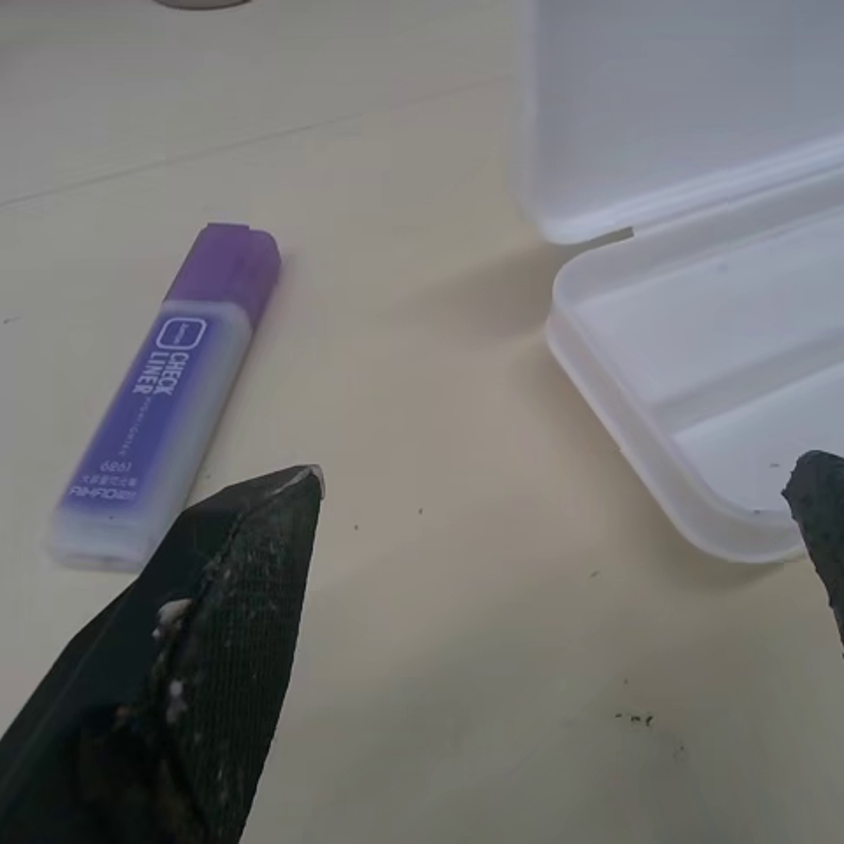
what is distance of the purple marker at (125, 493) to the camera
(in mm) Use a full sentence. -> The distance between the lens and the purple marker at (125, 493) is 156 millimetres.
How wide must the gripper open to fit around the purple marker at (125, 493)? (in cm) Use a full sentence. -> A grasp on the purple marker at (125, 493) requires a jaw opening of about 2.5 centimetres.
